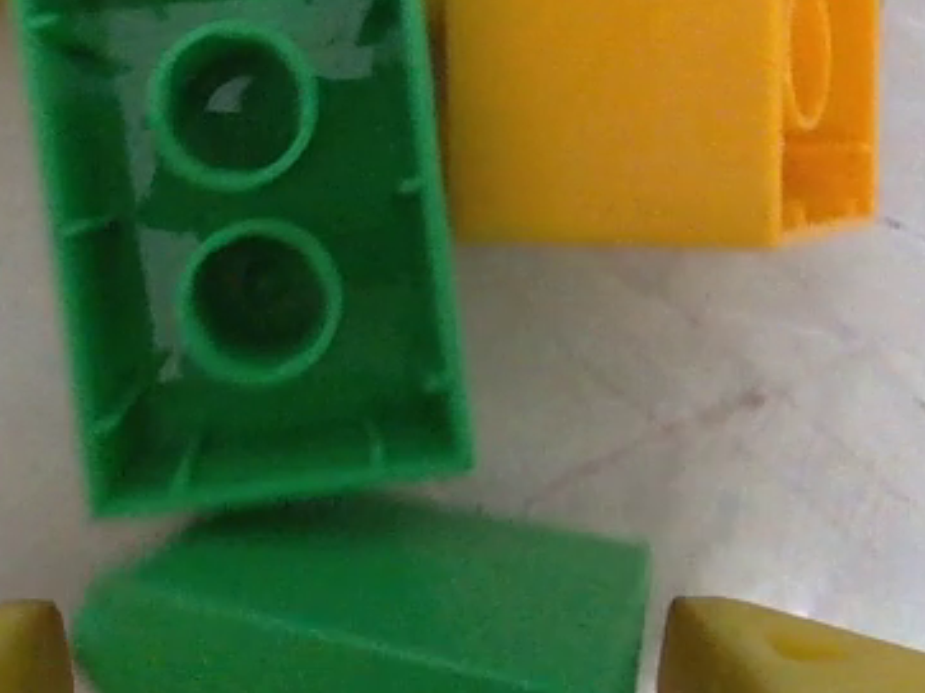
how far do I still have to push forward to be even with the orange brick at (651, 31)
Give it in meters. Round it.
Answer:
0.01 meters
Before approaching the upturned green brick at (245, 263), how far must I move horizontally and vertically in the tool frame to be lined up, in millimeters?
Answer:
Left: 10 millimeters, up: 35 millimeters
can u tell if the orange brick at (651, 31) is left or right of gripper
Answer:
Right
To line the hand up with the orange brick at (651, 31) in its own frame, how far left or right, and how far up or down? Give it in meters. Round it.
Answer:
Right: 0.02 meters, up: 0.06 meters
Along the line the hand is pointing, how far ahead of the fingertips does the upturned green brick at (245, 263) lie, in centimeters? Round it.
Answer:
1 centimeter
